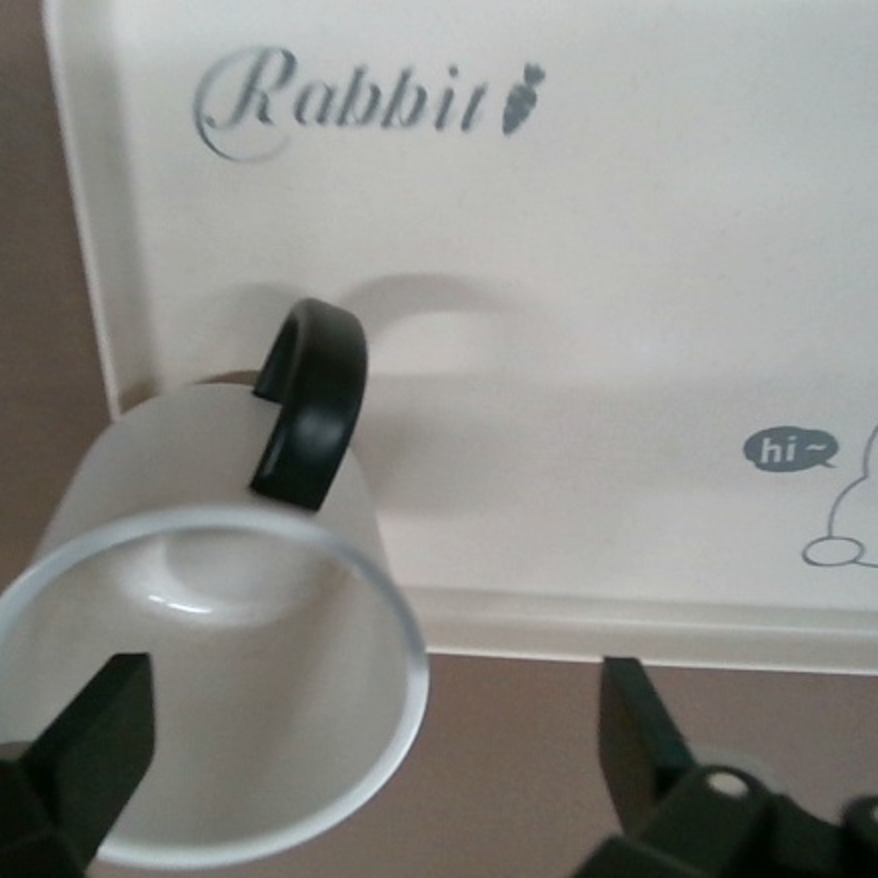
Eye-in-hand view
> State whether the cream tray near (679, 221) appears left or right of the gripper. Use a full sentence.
In the photo, the cream tray near (679, 221) is found to the right of the gripper.
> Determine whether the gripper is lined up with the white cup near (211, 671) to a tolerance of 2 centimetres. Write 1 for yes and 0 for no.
0
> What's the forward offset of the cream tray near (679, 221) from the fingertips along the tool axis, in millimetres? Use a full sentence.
Depth-wise, along the approach, the cream tray near (679, 221) lies in front of the fingers by 50 millimetres.
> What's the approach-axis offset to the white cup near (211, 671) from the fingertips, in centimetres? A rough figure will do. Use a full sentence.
Along the gripper's pointing direction, the white cup near (211, 671) lies ahead of the fingertips by 6 centimetres.
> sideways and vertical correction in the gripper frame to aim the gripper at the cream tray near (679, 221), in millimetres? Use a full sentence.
To center the cream tray near (679, 221) on the tool axis, the gripper moves 77 millimetres right and 107 millimetres up.
